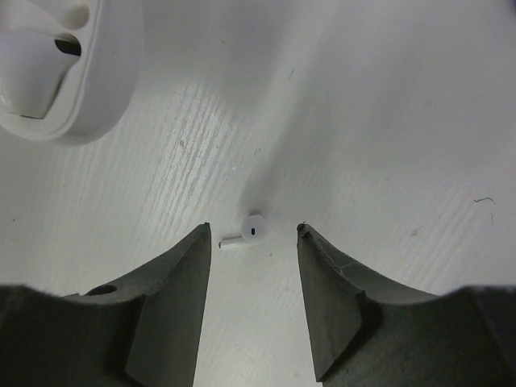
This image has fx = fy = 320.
To get my fingers lined up with the white earbud at (36, 60), which way and how far do I move sideways? -> Left: 4.2 cm.
